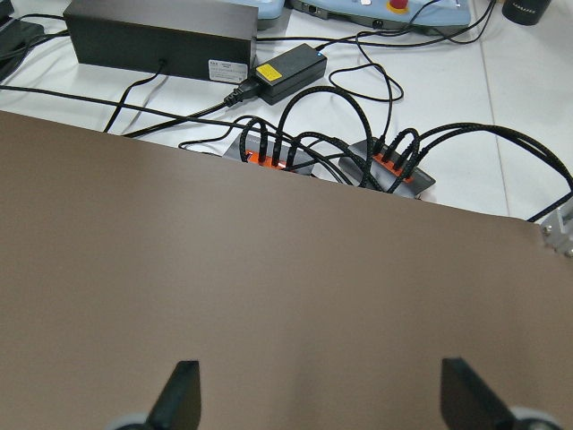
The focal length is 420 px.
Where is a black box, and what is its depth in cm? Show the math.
Pixel: (203, 39)
Edge pixels: (66, 21), (254, 45)
Size in the image = √((254 − 66)² + (45 − 21)²) = 190 px
Physical size ≈ 21.8 cm
Depth = focal length × physical size ÷ size in the image = 420 × 21.8 ÷ 190 = 48.2 cm
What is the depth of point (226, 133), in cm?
48.4
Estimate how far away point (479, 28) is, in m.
0.71
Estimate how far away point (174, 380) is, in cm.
13.4
